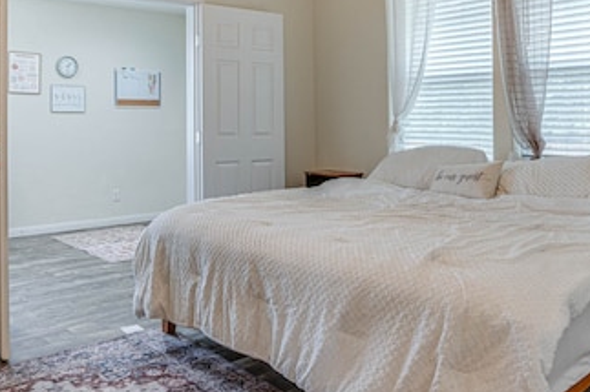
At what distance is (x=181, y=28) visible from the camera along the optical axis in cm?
653

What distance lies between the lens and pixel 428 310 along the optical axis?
175 cm

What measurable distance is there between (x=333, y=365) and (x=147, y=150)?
4.96m

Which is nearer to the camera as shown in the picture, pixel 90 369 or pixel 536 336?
pixel 536 336

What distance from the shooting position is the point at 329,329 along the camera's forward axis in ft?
6.62

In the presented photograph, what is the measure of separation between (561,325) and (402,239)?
68 cm

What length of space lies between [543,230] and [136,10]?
515 cm

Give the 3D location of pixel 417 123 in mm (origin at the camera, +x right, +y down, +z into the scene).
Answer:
(908, -556, 4202)

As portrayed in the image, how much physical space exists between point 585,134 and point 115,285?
10.4ft

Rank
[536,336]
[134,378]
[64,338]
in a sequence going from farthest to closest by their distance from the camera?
[64,338]
[134,378]
[536,336]

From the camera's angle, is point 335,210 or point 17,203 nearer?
point 335,210

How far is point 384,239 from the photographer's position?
7.17ft

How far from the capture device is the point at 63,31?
5672 millimetres

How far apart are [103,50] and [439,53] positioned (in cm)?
375

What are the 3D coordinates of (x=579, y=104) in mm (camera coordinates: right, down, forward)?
(1667, -545, 3316)

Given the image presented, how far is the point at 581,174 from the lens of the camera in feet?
9.72

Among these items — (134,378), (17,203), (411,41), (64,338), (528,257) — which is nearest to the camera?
(528,257)

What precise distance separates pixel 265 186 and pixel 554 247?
2.75 meters

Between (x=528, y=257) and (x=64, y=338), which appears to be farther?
(x=64, y=338)

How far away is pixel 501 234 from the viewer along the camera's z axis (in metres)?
2.36

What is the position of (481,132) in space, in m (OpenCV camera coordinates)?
(1.26, -0.45, 3.86)

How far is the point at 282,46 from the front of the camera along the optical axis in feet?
15.0

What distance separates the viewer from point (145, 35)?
6.27 m
